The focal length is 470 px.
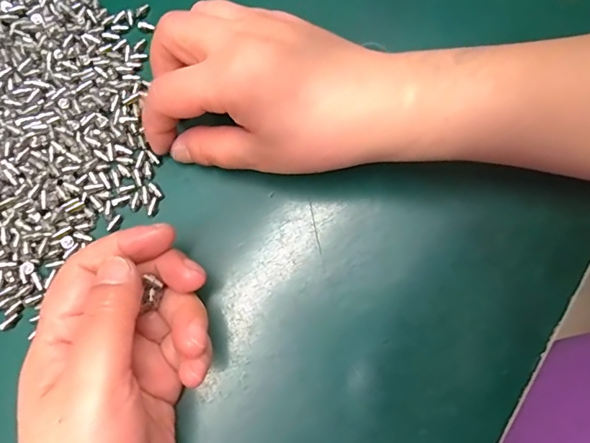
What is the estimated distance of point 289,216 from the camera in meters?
0.255

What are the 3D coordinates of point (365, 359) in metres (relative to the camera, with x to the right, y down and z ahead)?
(0.034, 0.066, 0.240)

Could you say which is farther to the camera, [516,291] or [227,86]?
[516,291]

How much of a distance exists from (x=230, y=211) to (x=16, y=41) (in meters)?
0.160

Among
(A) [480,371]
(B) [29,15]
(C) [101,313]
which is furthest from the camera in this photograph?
(B) [29,15]

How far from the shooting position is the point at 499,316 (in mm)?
243

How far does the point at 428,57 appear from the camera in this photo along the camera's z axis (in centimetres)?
21.1

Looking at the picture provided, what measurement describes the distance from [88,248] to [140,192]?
53 millimetres

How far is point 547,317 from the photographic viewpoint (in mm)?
246

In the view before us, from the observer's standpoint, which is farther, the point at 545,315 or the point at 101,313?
the point at 545,315

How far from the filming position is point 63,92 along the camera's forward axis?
0.254 m

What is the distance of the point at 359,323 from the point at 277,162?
0.293 feet

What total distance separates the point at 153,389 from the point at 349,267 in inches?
4.29

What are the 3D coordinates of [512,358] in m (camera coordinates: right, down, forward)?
(0.104, 0.064, 0.241)

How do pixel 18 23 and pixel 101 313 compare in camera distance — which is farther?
pixel 18 23

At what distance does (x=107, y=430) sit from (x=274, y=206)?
12.8 centimetres

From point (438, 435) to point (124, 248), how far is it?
16.8cm

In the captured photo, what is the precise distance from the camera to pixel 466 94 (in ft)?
0.667

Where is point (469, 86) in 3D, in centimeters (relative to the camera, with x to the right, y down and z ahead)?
(7.5, -5.9, 20.3)

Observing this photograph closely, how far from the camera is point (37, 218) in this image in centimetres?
24.5

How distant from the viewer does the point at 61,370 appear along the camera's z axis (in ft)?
0.595

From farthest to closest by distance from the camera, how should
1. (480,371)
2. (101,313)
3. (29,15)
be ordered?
(29,15) > (480,371) > (101,313)

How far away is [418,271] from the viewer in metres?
0.246
